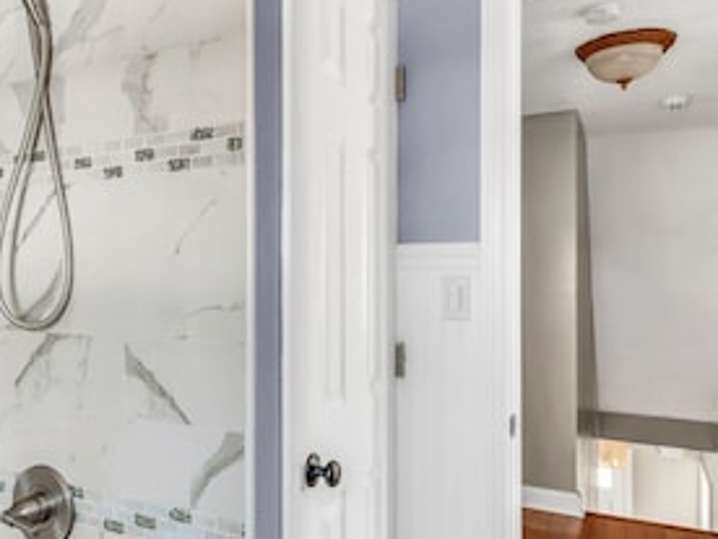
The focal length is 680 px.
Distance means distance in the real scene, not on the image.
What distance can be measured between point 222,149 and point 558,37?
2142 mm

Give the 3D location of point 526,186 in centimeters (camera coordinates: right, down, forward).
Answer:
(94, -49, 434)

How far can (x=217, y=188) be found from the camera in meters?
1.24

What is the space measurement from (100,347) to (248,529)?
1.54 feet

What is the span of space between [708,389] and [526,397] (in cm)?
200

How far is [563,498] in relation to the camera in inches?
165

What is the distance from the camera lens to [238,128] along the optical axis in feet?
4.04

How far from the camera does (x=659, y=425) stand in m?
5.73

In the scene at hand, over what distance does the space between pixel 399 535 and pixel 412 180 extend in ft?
3.33

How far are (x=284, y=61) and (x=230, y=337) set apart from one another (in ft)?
1.78

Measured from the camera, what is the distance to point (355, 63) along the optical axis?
5.60 ft

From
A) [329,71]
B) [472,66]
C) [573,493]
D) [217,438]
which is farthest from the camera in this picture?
[573,493]

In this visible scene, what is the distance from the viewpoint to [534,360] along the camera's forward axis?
14.1 feet

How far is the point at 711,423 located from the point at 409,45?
471 cm

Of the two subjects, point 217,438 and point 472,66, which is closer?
point 217,438

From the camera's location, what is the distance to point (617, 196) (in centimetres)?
560

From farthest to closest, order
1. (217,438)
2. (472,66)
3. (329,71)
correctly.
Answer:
(472,66), (329,71), (217,438)

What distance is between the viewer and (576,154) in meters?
4.36

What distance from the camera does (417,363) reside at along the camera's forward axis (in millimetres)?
1993

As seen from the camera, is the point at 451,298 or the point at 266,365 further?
the point at 451,298

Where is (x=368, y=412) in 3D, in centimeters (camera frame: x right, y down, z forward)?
(1, 37, 177)

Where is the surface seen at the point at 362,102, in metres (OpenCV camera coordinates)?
(-0.01, -0.42, 1.75)
